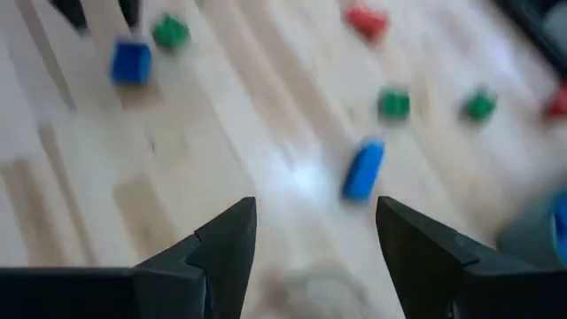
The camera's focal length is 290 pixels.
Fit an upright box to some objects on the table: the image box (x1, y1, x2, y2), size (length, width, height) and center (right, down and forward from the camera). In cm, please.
- green block: [378, 89, 410, 121]; [3.5, 3.2, 2.1]; [13.3, -6.6, 35.0] cm
- green block: [464, 90, 496, 122]; [5.3, 2.9, 2.2]; [25.2, -7.4, 36.3] cm

